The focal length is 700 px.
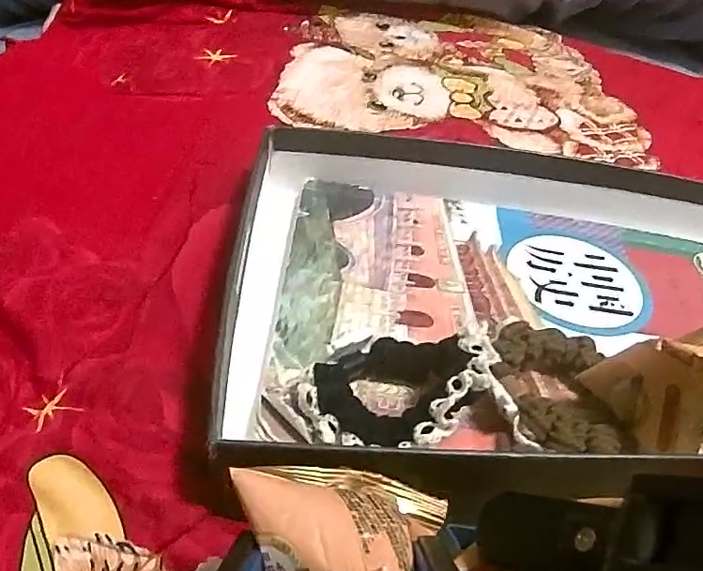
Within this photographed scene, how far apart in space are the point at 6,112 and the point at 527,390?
0.361 metres

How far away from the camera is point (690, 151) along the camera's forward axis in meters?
0.510

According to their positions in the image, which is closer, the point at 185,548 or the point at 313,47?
the point at 185,548

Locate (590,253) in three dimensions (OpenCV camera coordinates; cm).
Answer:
(12.8, -1.9, 36.1)

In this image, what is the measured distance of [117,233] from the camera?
319 millimetres

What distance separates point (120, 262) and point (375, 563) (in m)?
0.213

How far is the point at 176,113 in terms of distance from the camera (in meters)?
0.431

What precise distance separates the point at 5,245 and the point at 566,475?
25.4cm

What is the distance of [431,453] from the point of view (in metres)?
0.200

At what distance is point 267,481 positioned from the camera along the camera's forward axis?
5.77 inches

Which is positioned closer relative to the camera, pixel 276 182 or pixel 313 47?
pixel 276 182

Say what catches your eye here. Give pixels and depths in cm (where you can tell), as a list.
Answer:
- orange snack packet (338, 545): 13.4 cm
- black lace scrunchie (385, 395)
- black box (582, 462): 20.4 cm

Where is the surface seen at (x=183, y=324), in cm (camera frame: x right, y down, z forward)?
(-6.8, 1.5, 27.8)

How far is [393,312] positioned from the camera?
30.4 cm

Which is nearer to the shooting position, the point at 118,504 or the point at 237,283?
the point at 118,504

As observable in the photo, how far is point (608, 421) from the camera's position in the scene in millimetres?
241

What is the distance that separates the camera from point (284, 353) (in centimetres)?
27.5

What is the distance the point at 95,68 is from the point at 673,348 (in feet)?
1.419
